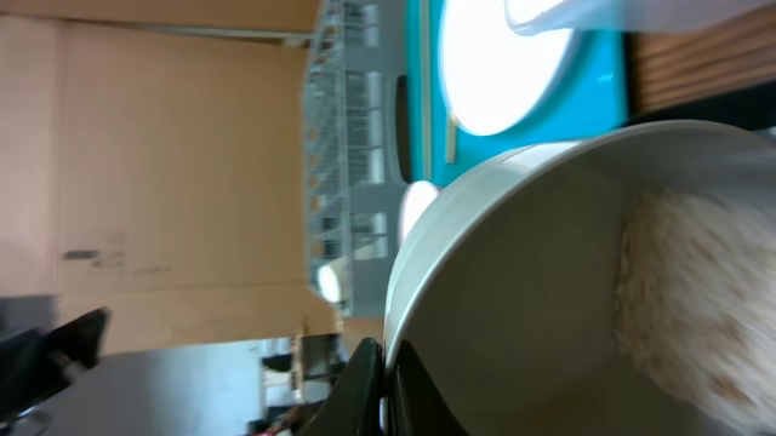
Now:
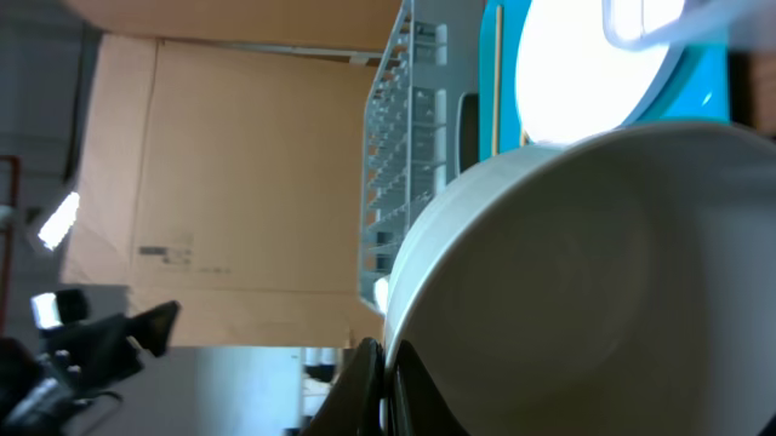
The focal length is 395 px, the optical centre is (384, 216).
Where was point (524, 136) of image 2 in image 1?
[454, 119]
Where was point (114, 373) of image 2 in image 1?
[36, 394]
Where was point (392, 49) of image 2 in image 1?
[322, 30]
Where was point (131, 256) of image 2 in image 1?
[55, 262]
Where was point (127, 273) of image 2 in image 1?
[53, 280]
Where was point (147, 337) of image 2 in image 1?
[78, 348]
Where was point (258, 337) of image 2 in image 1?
[207, 334]
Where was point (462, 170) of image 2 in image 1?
[397, 153]
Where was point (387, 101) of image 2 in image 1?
[322, 84]
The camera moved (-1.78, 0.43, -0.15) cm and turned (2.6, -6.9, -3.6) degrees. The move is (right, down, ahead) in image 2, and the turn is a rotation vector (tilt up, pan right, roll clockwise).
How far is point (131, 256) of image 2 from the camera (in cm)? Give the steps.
Match in image 1: (55, 262)
Lens distortion: small
Without the rotation = (55, 262) rotated by (-2.6, 6.9, 3.6) degrees = (125, 258)
Parallax in x = 125 - 131 = -6 px, too small to triangulate
Depth ≈ 102.3 cm
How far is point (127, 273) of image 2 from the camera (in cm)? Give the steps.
Match in image 1: (53, 280)
Lens distortion: small
Without the rotation = (53, 280) rotated by (-2.6, 6.9, 3.6) degrees = (121, 274)
Parallax in x = 121 - 127 = -6 px, too small to triangulate
Depth ≈ 102.3 cm
